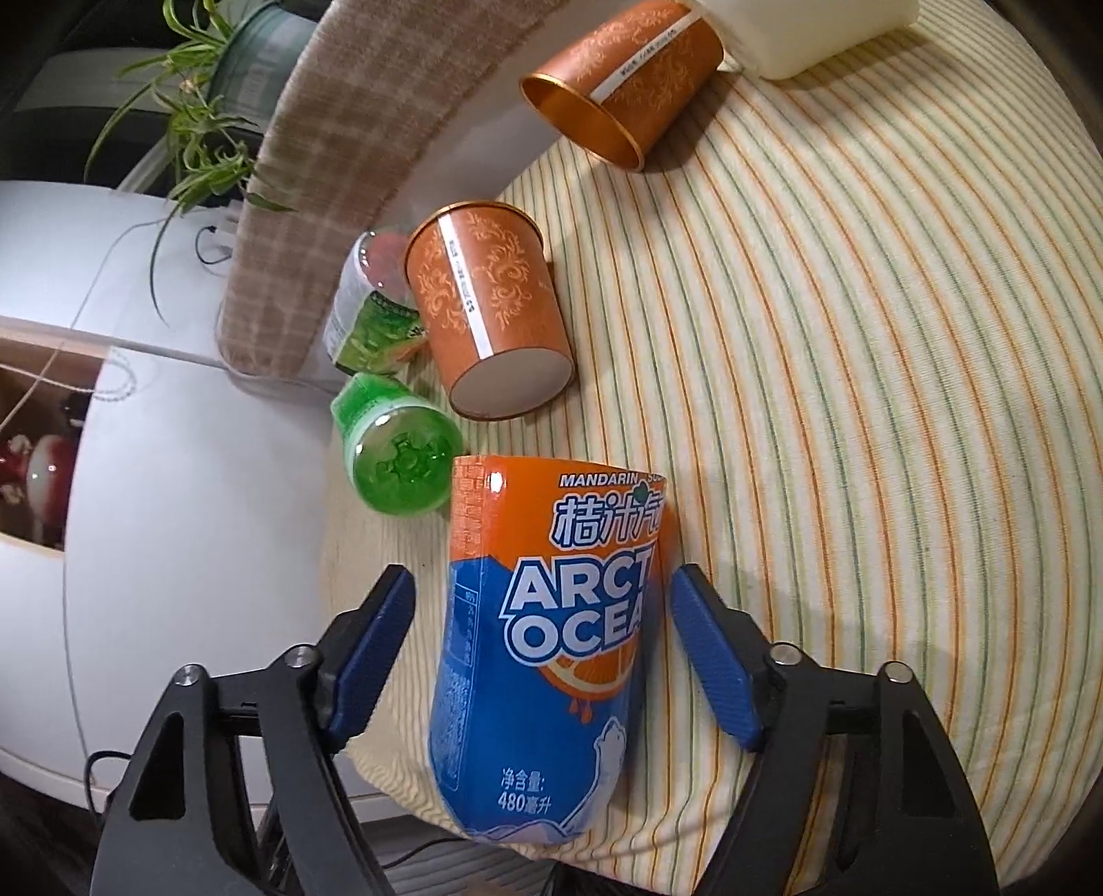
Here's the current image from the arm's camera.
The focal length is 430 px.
**Question:** Determine whether the orange cup at pixel (476, 269) is wider than 10 cm.
A) Yes
B) No
**Answer:** B

**Question:** I'd like the distance from the camera to the orange cup at pixel (476, 269).
A) 3.3 cm
B) 15.5 cm
C) 7.2 cm
**Answer:** B

